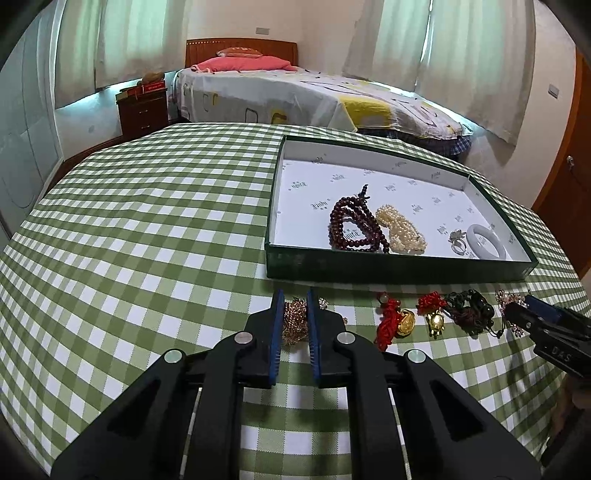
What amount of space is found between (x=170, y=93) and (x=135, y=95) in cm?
48.1

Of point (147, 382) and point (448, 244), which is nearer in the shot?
point (147, 382)

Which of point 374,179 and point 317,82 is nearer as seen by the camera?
point 374,179

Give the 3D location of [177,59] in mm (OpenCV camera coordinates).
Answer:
(-1101, -1663, 1398)

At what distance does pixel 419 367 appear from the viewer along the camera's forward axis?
55mm

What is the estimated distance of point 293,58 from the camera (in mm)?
2146

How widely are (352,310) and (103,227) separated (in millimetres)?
250

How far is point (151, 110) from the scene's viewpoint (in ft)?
4.637

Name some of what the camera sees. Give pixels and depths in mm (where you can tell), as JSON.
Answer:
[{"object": "bed", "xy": [296, 96], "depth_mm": 559}, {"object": "worktop", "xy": [148, 229], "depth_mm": 182}, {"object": "red-knotted gold turtle charm", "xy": [434, 314], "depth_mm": 142}, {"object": "gold bead chain", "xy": [294, 321]}, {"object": "nightstand", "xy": [142, 111], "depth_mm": 1364}]

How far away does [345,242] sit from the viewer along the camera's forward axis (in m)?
0.177

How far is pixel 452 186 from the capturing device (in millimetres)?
318

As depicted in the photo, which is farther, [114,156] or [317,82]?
[317,82]

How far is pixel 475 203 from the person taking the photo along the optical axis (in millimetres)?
291

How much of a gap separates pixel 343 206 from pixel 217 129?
31.1 centimetres

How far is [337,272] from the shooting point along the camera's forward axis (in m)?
0.154

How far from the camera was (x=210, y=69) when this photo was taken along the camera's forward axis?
1.400 m

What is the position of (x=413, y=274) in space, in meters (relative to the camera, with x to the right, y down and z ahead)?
(0.090, 0.027, 0.156)

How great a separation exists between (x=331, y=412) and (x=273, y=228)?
0.138 m
